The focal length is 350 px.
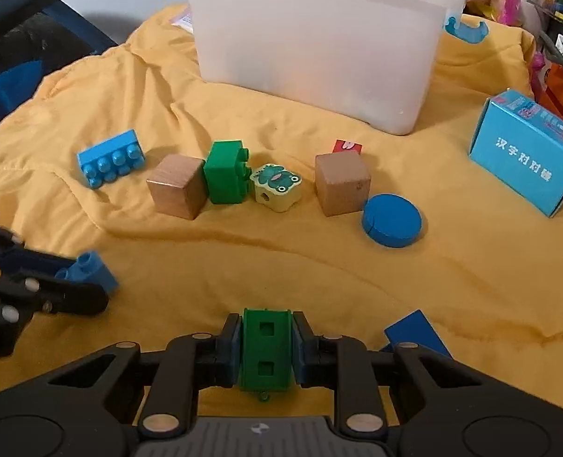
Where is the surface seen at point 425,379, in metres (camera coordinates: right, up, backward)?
(0.033, -0.033, -0.068)

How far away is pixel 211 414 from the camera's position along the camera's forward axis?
13.2cm

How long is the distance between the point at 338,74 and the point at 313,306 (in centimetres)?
20.5

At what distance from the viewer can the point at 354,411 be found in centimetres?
5.8

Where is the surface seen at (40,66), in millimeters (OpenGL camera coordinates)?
(-462, 322, -499)

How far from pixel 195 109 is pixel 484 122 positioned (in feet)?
0.852

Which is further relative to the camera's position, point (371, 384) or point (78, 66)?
point (78, 66)

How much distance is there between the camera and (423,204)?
23.0cm

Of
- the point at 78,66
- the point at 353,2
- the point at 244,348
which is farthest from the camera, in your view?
the point at 78,66

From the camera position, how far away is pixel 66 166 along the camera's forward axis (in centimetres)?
24.0

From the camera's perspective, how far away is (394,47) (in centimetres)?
23.4

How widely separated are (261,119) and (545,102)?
0.387m

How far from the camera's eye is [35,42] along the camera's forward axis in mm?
626

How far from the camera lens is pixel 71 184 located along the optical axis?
228 millimetres

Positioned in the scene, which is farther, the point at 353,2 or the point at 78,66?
the point at 78,66

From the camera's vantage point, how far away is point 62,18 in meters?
0.544

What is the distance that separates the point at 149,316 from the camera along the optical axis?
6.51 inches

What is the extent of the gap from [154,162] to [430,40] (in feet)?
0.762

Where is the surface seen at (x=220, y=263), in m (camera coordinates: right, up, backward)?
(-0.034, -0.019, -0.189)

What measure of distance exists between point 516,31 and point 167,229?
1.350 feet

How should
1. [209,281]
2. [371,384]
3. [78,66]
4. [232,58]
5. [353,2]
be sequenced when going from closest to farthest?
[371,384] → [209,281] → [353,2] → [232,58] → [78,66]

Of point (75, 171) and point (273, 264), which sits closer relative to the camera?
point (273, 264)

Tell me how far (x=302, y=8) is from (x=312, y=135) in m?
0.110
